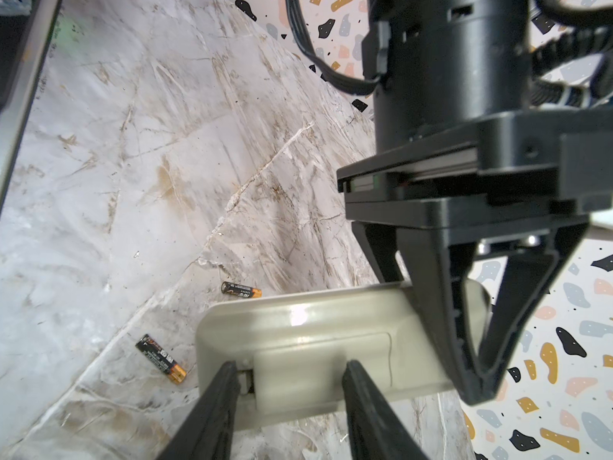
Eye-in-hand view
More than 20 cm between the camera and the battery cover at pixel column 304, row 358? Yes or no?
No.
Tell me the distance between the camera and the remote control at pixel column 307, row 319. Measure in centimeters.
In camera coordinates, the remote control at pixel column 307, row 319 has a depth of 10.2 cm.
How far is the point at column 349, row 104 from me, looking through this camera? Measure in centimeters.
The scene depth at the point at column 349, row 104 is 67.2 cm.
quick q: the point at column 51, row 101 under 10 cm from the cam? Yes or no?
No.
